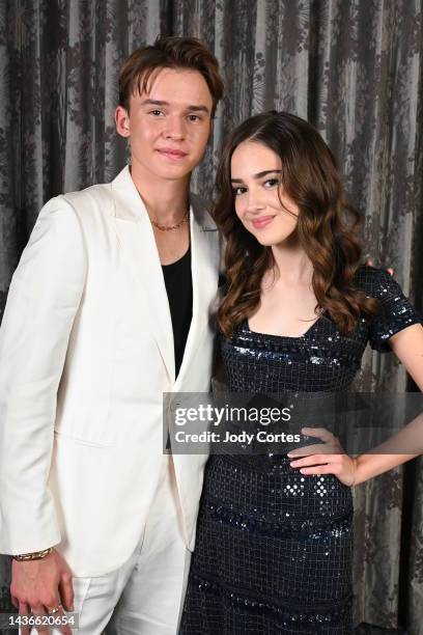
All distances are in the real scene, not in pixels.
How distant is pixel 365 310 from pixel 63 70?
1622mm

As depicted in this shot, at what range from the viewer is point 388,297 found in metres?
1.69

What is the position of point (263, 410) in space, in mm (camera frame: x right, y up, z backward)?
(126, -223, -1697)

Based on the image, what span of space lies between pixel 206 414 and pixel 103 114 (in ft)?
4.61

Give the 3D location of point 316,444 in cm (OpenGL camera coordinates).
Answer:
(25, -31, -171)

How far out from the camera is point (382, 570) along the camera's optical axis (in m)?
2.81

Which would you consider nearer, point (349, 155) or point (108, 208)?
point (108, 208)

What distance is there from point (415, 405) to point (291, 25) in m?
1.42

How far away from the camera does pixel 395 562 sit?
2.78 meters

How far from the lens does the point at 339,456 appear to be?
1710 millimetres

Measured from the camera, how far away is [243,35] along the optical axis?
266cm

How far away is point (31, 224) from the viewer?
2639 mm

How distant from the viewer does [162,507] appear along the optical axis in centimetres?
170

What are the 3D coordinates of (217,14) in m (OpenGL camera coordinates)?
(0.02, 1.11, -2.58)

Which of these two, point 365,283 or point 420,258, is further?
point 420,258

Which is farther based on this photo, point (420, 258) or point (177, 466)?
point (420, 258)

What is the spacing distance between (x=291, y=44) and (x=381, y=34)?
12.6 inches

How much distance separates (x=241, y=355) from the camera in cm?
170

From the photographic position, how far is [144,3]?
259cm

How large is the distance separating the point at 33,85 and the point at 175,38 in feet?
3.29

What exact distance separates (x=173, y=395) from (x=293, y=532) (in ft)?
1.37
